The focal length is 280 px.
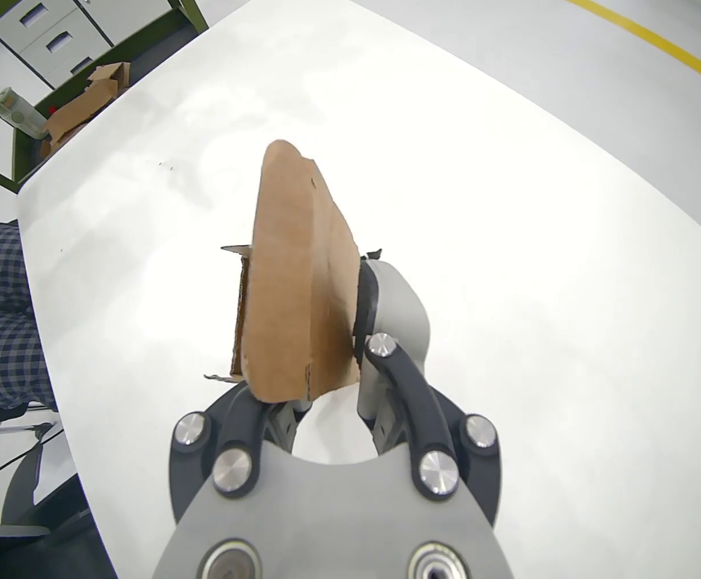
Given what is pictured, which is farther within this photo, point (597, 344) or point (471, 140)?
point (471, 140)

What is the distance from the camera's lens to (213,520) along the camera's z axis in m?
0.051

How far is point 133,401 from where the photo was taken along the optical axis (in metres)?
0.260

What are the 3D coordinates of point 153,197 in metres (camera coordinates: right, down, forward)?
(-0.243, -0.113, 0.320)

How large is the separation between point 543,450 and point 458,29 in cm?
156.2

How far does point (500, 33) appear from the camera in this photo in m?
1.053

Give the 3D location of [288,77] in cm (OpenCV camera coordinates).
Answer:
(-7.9, -26.7, 32.6)

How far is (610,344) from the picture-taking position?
0.663 ft

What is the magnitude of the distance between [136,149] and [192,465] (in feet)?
1.479

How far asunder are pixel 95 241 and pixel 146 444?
0.839 feet

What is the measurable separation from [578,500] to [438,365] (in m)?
0.132

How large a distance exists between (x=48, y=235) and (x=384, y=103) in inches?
18.96

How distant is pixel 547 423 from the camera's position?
0.196 meters

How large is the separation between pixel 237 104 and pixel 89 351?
0.340m

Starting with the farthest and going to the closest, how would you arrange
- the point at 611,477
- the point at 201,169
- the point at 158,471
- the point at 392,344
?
the point at 201,169
the point at 158,471
the point at 611,477
the point at 392,344

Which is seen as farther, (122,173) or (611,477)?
(122,173)

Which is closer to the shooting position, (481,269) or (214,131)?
(481,269)

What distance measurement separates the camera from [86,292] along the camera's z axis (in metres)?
0.306

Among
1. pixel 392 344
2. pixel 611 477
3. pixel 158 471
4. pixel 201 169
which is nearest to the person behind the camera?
pixel 392 344

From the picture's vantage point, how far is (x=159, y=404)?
0.253 metres

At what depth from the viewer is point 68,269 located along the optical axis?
32.2 centimetres

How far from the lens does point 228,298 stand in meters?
0.267

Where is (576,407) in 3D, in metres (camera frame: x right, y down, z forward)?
(0.166, 0.087, 0.195)
